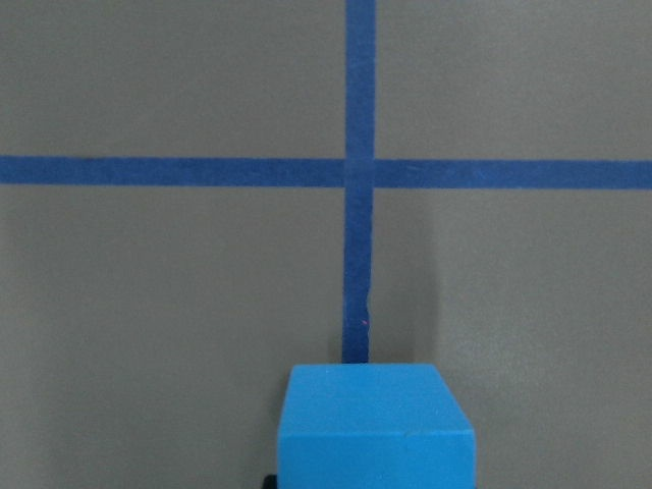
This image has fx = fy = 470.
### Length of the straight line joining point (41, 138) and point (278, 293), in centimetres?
roughly 10.1 centimeters

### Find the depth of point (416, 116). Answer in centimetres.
roughly 16.3 centimeters

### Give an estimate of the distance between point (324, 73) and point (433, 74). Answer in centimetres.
roughly 3.7 centimeters

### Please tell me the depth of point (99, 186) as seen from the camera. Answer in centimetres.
roughly 16.8 centimeters

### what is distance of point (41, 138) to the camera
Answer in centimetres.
roughly 16.6 centimeters

